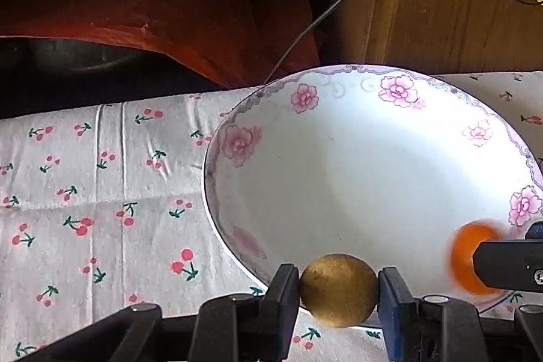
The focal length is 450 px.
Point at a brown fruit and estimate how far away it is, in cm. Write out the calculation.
Position in the image: (336, 285)
Edges: (338, 254), (338, 327)
Size in pixels = 327 - 254 = 73 px
Real size ≈ 2.3 cm
Distance = focal length × real size / size in pixels = 450 × 2.3 / 73 = 14.2 cm
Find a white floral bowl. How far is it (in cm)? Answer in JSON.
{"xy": [370, 163], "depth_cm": 25.0}
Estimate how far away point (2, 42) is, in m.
0.250
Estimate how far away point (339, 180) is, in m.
0.241
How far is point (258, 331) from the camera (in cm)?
9.7
